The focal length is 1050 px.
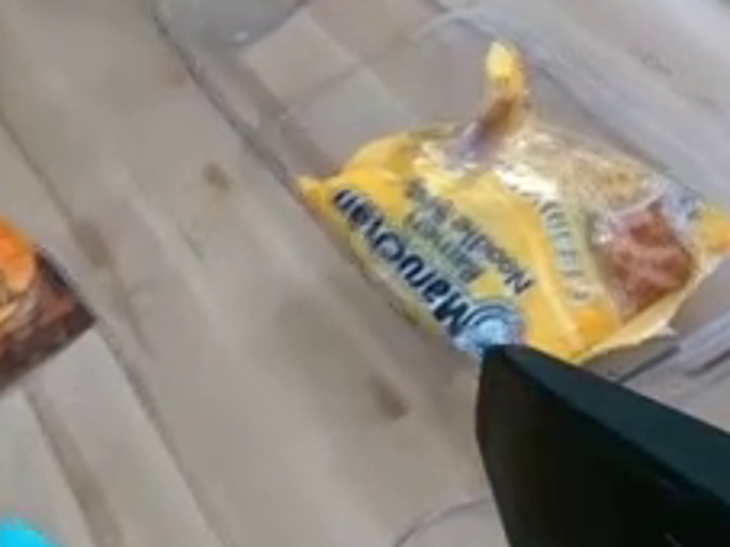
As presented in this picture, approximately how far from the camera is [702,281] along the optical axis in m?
0.399

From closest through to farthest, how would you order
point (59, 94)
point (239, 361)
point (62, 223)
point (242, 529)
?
point (242, 529), point (239, 361), point (62, 223), point (59, 94)

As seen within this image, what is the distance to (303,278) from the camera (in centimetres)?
46.1

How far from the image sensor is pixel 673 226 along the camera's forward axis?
0.400m

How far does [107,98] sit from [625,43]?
253 mm

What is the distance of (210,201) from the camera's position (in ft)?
1.612

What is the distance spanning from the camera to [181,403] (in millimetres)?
434

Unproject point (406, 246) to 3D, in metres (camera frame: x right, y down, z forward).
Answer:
(0.013, -0.010, 0.403)

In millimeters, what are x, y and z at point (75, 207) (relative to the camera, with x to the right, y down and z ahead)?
(-143, -32, 502)

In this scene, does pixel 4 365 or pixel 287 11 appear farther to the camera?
pixel 287 11

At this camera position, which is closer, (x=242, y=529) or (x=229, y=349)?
(x=242, y=529)

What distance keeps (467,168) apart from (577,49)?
12.5 cm

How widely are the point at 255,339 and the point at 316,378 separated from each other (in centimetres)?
3.3

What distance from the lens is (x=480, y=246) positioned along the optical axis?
1.304 feet

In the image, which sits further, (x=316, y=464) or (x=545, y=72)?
(x=545, y=72)

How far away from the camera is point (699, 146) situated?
0.468 meters

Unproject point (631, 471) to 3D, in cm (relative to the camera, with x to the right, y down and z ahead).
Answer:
(2.1, 1.6, 9.4)

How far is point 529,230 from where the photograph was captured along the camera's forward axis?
0.397 meters

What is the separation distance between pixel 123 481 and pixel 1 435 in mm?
63

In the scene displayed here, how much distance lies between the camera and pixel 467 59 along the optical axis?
0.514m

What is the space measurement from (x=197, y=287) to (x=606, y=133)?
0.188 m

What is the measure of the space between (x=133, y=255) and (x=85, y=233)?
3.1 centimetres

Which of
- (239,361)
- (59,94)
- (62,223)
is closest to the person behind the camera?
(239,361)
